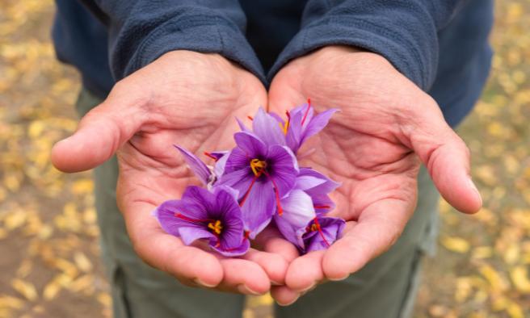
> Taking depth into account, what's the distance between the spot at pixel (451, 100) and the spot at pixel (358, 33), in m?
The vector from the spot at pixel (451, 100) to the spot at pixel (358, 33) has a length of 0.114 metres.
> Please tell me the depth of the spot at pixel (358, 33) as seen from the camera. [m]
The camera depth at the spot at pixel (358, 33) is 0.643 metres.
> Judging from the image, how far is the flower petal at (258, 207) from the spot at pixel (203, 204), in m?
Measured in 3D, the distance from the flower petal at (258, 207) to the spot at pixel (203, 204) is 0.036 metres.
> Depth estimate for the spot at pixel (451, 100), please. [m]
The picture puts the spot at pixel (451, 100) at a depth of 0.721 metres.
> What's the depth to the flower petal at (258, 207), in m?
The z-distance from the camera to the flower petal at (258, 207) is 0.629 metres.
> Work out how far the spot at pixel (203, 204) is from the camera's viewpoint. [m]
The distance from the camera to the spot at pixel (203, 204) is 0.619 metres.
